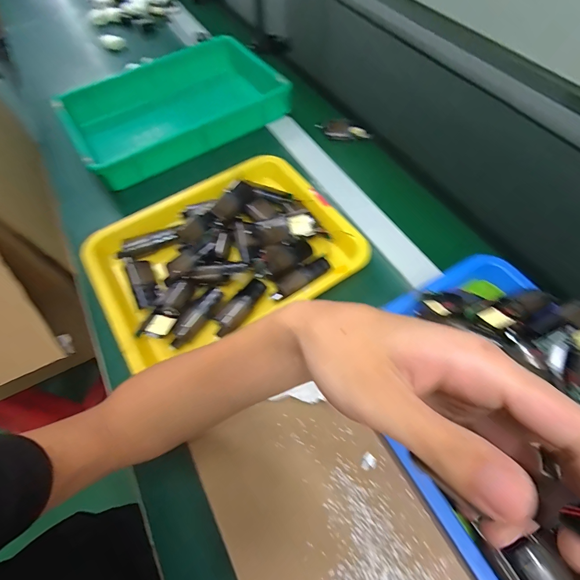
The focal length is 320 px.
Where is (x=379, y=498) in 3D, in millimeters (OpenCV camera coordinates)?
(88, 204, 319)

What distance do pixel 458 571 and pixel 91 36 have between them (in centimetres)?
148.3

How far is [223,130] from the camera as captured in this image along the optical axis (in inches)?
22.61

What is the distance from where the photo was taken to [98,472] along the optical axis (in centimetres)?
26.5

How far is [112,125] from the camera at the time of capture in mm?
662

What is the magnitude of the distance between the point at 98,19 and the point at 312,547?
1.246 m

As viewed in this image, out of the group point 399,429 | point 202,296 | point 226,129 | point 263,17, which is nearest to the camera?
point 399,429

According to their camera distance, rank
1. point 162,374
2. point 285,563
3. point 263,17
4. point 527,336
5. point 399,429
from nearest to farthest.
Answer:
point 399,429, point 162,374, point 285,563, point 527,336, point 263,17

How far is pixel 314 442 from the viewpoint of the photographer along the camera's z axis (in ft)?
1.134

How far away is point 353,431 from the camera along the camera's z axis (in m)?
0.350

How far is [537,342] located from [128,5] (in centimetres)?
120.4

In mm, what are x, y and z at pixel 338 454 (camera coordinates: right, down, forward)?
(51, 172, 338)

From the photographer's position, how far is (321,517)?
1.026ft

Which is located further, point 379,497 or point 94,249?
point 94,249

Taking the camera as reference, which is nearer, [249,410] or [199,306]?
[249,410]

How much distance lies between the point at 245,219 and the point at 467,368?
1.312 feet

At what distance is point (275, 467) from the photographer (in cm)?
33.6

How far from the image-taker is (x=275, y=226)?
450 mm

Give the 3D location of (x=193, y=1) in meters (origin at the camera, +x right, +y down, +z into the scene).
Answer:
(-0.283, -0.846, 0.952)

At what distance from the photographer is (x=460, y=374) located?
0.132 m

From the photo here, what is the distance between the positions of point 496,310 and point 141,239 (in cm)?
47.9

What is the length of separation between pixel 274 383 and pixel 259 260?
0.759ft

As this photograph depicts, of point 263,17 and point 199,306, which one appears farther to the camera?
point 263,17
